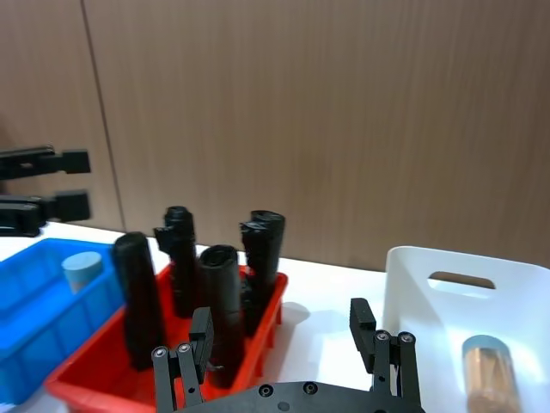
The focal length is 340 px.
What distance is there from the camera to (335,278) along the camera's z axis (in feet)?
1.938

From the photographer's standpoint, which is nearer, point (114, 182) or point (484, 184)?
point (484, 184)

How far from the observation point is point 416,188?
0.537 metres

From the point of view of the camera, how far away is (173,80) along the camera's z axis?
1.931 ft

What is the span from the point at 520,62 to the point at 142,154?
2.055ft

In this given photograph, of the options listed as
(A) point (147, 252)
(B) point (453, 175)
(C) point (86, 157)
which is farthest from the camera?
(B) point (453, 175)

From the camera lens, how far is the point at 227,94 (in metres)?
0.569

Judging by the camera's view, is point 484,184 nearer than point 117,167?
Yes

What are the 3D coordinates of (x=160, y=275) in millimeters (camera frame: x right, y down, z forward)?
(-156, 95, 464)

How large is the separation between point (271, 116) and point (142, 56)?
256 mm

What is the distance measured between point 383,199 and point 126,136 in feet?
1.619

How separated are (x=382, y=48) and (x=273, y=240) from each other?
31.4 centimetres

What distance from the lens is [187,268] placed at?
457mm

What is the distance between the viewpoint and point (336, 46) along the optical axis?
495mm

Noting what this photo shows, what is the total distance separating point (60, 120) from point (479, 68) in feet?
2.455

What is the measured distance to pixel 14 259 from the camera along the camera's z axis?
1.647 feet

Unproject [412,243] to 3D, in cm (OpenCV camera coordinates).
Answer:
(23.7, 6.3, 57.4)

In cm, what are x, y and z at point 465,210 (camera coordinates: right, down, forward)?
(30.0, 0.5, 52.7)

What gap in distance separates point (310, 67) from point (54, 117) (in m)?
0.532

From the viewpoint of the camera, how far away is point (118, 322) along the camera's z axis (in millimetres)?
379

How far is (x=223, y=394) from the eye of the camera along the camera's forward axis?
1.216ft

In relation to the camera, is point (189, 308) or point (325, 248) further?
point (325, 248)

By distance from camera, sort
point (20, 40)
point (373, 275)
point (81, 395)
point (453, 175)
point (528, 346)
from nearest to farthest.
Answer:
1. point (81, 395)
2. point (528, 346)
3. point (453, 175)
4. point (373, 275)
5. point (20, 40)
